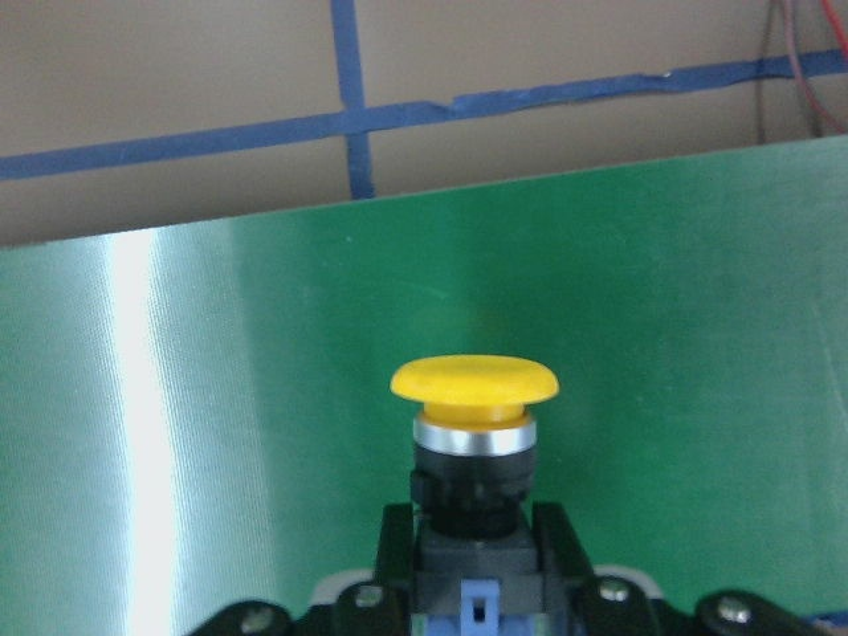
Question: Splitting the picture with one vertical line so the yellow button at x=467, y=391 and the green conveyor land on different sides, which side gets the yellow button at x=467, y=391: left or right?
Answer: right

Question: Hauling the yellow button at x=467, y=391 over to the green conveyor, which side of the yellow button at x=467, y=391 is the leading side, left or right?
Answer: left

